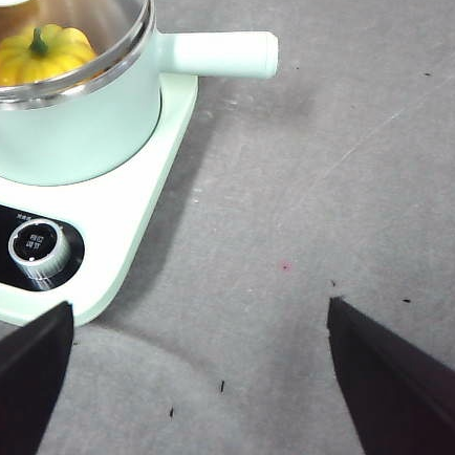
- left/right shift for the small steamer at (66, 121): left: 8 cm
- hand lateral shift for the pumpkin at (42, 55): left: 11 cm
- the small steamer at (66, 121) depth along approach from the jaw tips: 18 cm
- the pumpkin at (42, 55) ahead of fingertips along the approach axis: 24 cm
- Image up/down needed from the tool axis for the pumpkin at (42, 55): up
